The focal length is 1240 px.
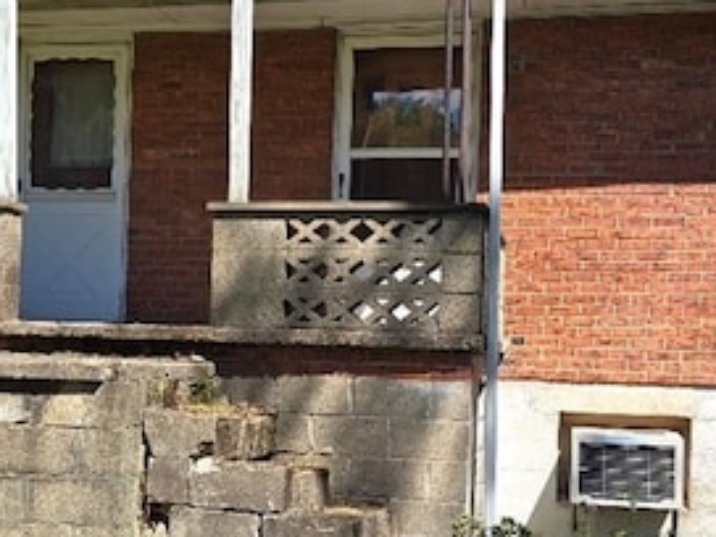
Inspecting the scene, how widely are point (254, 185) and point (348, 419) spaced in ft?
9.34

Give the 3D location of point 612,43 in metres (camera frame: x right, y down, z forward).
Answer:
(1.80, -1.59, 8.96)

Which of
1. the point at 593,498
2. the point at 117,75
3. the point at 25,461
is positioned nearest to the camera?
the point at 25,461

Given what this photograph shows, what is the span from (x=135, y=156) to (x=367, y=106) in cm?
188

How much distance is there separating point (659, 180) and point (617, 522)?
7.99 feet

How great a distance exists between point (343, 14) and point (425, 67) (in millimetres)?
747

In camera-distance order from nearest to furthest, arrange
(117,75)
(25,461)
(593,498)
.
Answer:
(25,461), (593,498), (117,75)

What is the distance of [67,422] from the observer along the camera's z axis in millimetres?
6210

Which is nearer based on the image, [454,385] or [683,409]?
[454,385]

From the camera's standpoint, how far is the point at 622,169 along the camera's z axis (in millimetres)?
8905

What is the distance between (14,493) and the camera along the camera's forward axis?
6230 mm

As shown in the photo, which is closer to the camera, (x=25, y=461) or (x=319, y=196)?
(x=25, y=461)

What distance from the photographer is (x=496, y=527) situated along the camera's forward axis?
23.1 feet

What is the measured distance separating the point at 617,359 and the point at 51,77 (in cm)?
505

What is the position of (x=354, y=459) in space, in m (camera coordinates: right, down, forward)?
(-0.02, 1.12, 7.19)

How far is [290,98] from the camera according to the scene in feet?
31.1

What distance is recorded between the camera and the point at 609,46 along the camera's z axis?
896 centimetres

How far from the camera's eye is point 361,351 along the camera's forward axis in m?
7.24

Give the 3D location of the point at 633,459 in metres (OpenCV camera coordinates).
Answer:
(1.87, 1.30, 8.40)

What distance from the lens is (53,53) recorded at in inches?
394

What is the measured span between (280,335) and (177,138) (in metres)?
3.04

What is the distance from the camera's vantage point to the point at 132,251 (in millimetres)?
9778

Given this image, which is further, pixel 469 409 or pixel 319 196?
pixel 319 196
